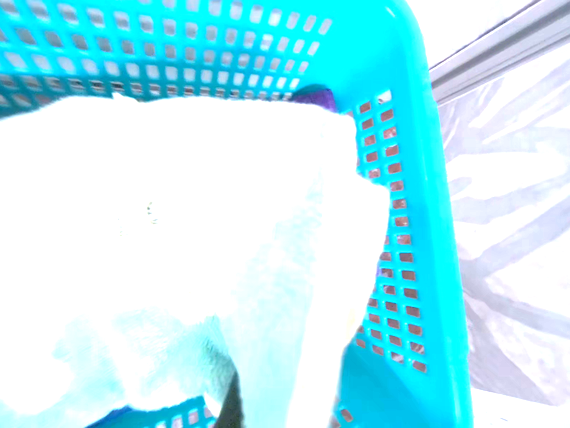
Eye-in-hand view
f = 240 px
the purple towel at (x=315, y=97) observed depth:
0.176 m
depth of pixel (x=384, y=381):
0.176 m
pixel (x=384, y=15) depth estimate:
0.142 m
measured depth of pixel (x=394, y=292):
0.174 m
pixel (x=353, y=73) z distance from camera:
0.169 m
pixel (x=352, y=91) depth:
0.175 m
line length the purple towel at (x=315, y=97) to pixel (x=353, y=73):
0.027 m
